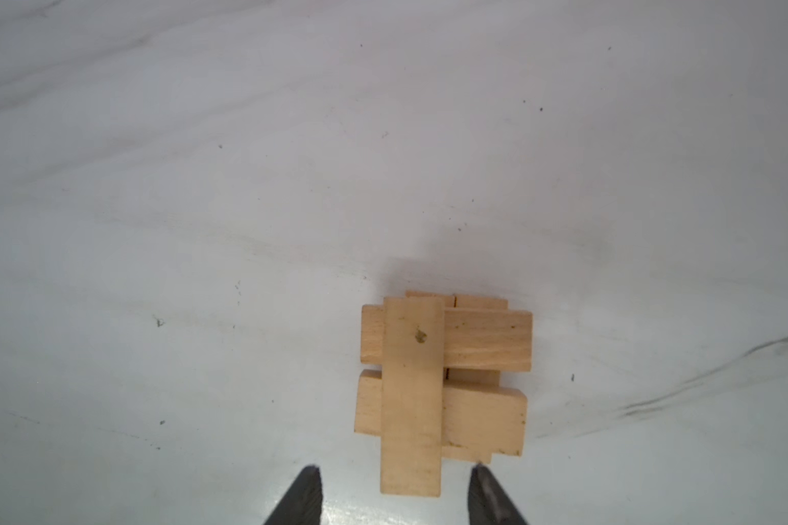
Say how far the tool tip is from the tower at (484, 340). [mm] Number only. 76
